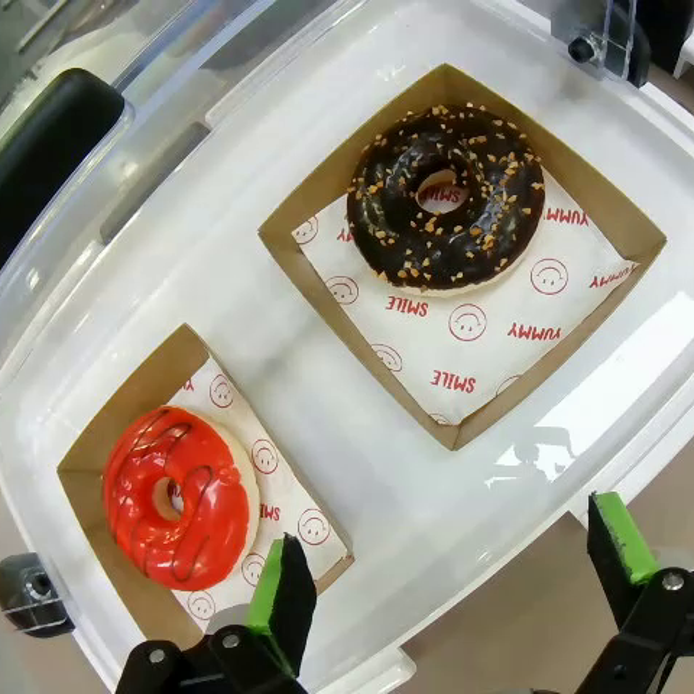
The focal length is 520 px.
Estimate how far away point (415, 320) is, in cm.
25.0
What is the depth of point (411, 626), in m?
0.216
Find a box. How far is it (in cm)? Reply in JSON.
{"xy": [636, 239], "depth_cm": 22.0}
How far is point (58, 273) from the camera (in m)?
0.291
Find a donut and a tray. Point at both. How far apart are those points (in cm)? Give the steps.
Donut: pixel (450, 252), depth ≈ 21.9 cm
Tray: pixel (434, 519), depth ≈ 23.5 cm
Gap in the image plane ≈ 12.0 cm
Depth gap = 23.5 - 21.9 = 1.6 cm
Distance = √(gap in the image plane² + depth gap²) = √(12.0² + 1.6²) = 12.1 cm
